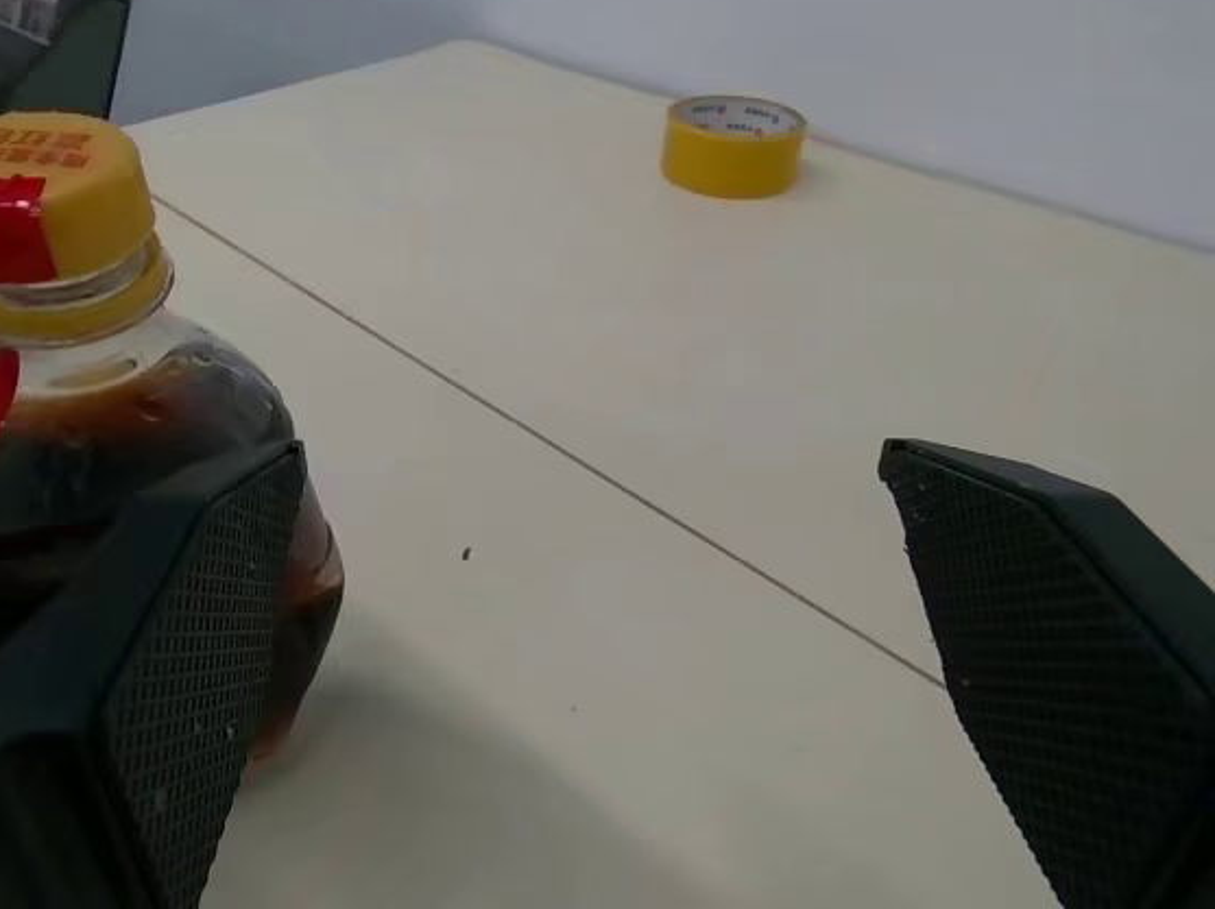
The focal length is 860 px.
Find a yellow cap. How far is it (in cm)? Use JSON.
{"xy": [33, 199], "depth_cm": 11.1}
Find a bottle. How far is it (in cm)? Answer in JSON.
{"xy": [92, 391], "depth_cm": 13.4}
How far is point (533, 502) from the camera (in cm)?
30.4
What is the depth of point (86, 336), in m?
0.13
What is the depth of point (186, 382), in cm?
14.2
